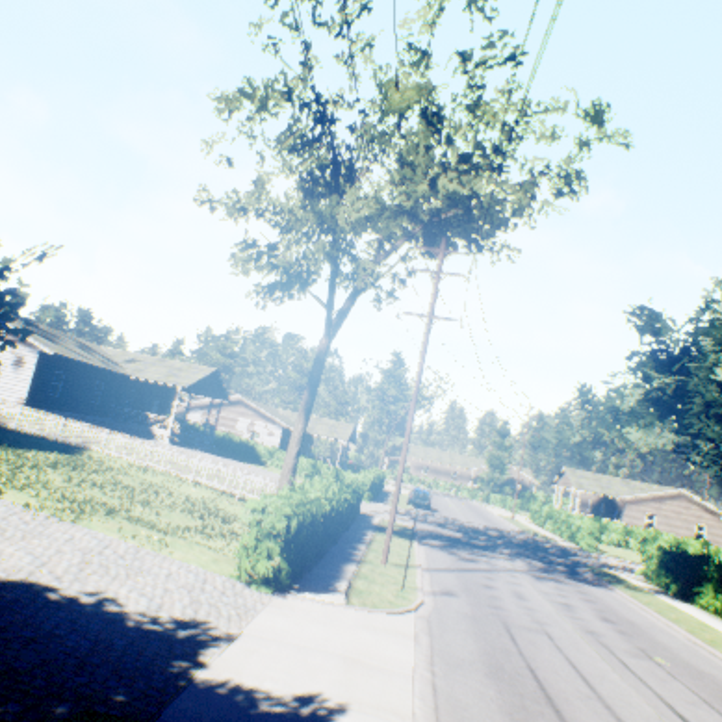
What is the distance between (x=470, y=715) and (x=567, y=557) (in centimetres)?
2927

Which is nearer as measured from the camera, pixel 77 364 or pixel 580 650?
pixel 580 650

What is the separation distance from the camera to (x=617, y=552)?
4911 centimetres

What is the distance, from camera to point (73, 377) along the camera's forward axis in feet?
127

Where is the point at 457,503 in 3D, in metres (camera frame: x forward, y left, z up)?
(69.97, -11.12, -16.67)

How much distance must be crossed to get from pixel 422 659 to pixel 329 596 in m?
3.59

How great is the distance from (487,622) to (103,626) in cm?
1024

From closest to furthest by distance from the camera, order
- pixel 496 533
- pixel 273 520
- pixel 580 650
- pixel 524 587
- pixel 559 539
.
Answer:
pixel 273 520 < pixel 580 650 < pixel 524 587 < pixel 496 533 < pixel 559 539

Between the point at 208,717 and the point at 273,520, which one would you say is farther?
the point at 273,520

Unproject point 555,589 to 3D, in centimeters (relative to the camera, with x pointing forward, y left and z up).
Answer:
(2390, -765, -902)

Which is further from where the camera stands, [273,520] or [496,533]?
[496,533]

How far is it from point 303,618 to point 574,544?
127 feet

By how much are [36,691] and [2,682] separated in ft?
1.36

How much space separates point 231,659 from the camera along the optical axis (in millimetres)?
9696

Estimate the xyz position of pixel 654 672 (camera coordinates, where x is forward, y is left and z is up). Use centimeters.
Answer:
(1464, -701, -748)

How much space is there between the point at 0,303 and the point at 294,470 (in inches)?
855

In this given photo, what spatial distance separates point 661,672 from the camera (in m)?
14.8

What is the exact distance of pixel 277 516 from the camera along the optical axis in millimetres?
14137

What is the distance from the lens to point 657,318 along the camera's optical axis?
85.8 feet

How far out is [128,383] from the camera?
4621cm

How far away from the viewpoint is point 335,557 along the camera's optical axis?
65.5 ft

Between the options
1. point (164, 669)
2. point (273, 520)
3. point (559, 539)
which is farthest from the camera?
point (559, 539)

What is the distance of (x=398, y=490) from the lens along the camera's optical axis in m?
20.9
